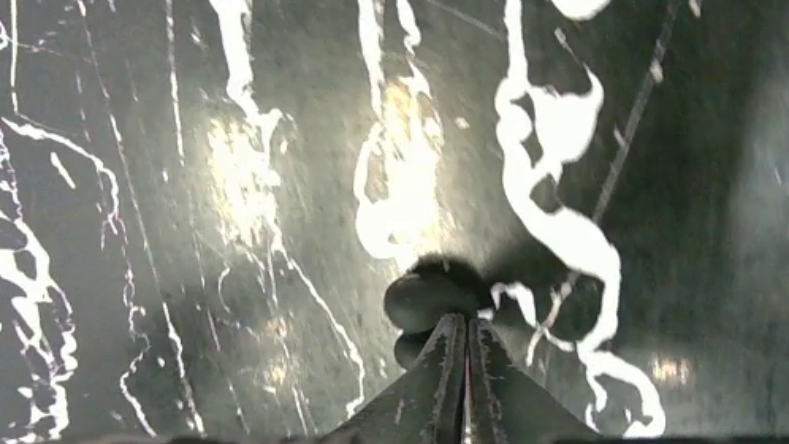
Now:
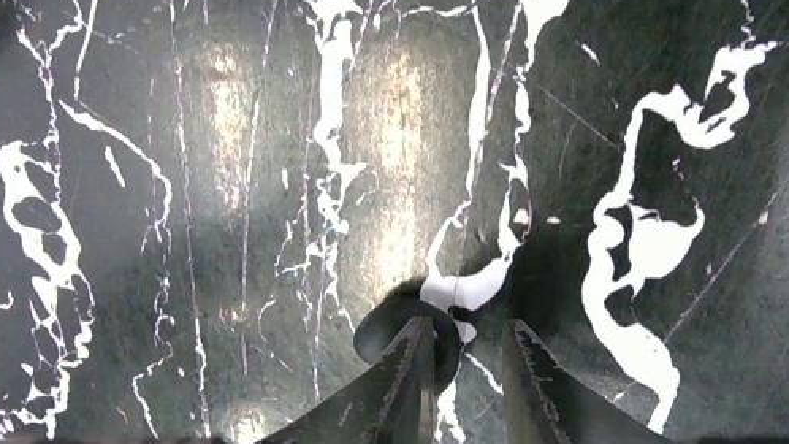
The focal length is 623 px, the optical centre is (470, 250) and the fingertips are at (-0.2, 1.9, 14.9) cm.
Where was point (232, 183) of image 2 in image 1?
[167, 160]
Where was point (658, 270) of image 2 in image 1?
[571, 151]
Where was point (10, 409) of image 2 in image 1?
[18, 437]
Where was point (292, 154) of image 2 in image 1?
[213, 117]
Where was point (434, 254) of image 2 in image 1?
[362, 185]
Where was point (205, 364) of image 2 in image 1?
[180, 349]
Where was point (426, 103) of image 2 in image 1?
[321, 37]
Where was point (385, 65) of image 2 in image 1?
[278, 10]
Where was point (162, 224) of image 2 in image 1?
[115, 216]
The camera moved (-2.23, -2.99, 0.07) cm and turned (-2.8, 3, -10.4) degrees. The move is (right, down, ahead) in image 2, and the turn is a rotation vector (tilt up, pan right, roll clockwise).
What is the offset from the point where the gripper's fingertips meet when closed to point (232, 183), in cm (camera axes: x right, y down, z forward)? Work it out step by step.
Same point in image 1: (167, 160)
Lens distortion: small
Without the rotation = (167, 160) rotated by (2.8, -3, 10.4) degrees = (147, 67)
Disparity in y = 67 − 183 = -116 px
Pixels from centre = 67 − 250 = -183 px
Depth = (focal length × move down − pixels from centre × move ahead) / disparity = (623 × (-2.99) − (-183) × 0.07) / (-116) = (-1862.77 − (-12.81)) / (-116) = -1849.96 / (-116) = 15.9 cm
Right of the camera = (x − centre x) × depth / focal length = (232 − 470) × 15.9 / 623 = -6.1 cm
Down from the camera = (y − centre y) × depth / focal length = (183 − 250) × 15.9 / 623 = -1.7 cm
From the fingertips = (right, down, depth) − fingertips = (-6.1, -1.7, 15.9) − (-0.2, 1.9, 14.9) = (-5.9, -3.6, 1.0) cm
Is that point where the fingertips would close? no
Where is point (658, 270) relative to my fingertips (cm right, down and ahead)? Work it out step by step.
Same point in image 1: (571, 151)
Lens distortion: small
Without the rotation = (571, 151) rotated by (2.8, -3, 10.4) degrees = (558, 138)
Disparity in y = 138 − 270 = -132 px
Pixels from centre = 138 − 250 = -112 px
Depth = (focal length × move down − pixels from centre × move ahead) / disparity = (623 × (-2.99) − (-112) × 0.07) / (-132) = (-1862.77 − (-7.84)) / (-132) = -1854.93 / (-132) = 14.1 cm
Right of the camera = (x − centre x) × depth / focal length = (658 − 470) × 14.1 / 623 = 4.3 cm
Down from the camera = (y − centre y) × depth / focal length = (270 − 250) × 14.1 / 623 = 0.5 cm
From the fingertips = (right, down, depth) − fingertips = (4.3, 0.5, 14.1) − (-0.2, 1.9, 14.9) = (4.5, -1.4, -0.8) cm
Is that point where the fingertips would close? maybe
